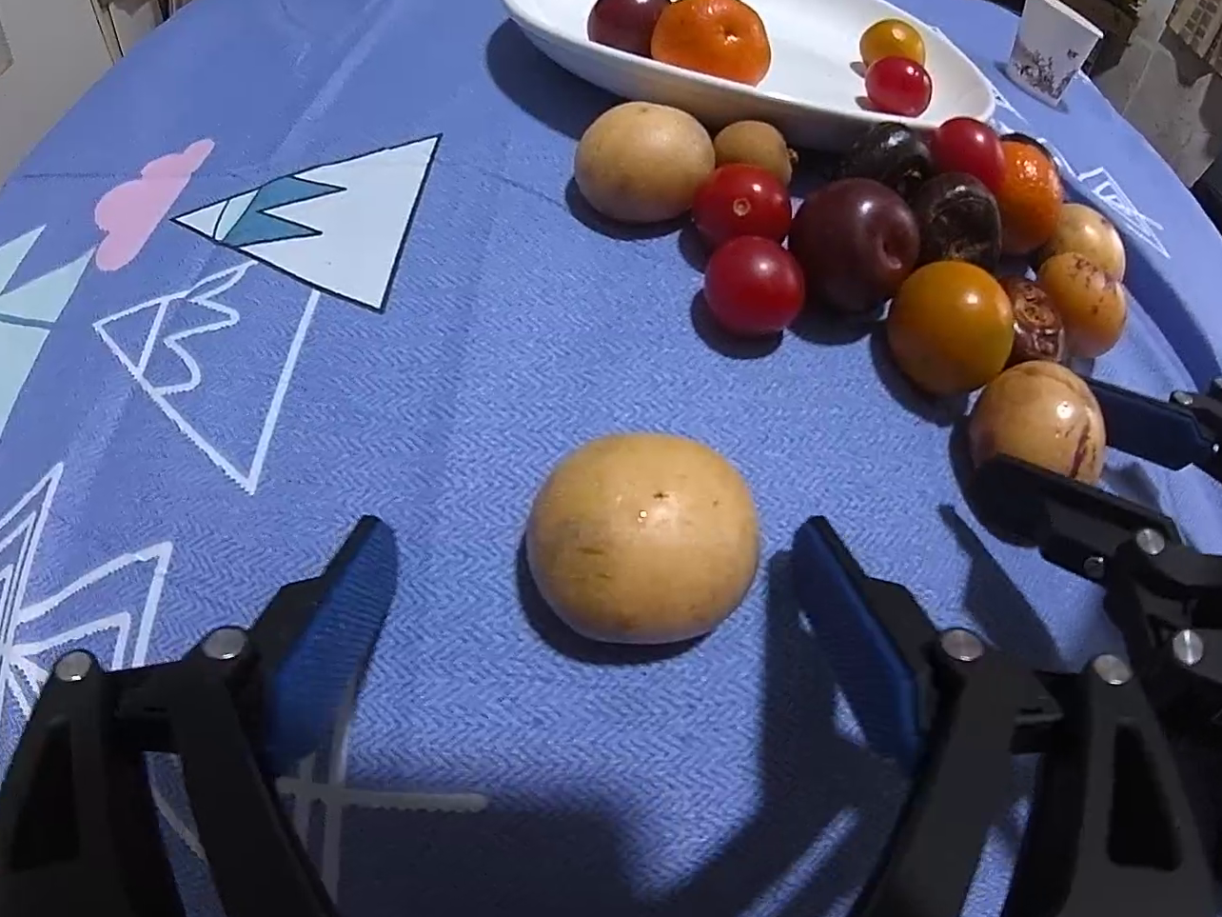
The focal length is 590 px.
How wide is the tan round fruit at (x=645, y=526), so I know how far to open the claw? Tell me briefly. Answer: I'd put it at 0.042 m.
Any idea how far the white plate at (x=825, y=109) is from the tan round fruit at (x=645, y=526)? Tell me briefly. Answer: I get 0.152 m.
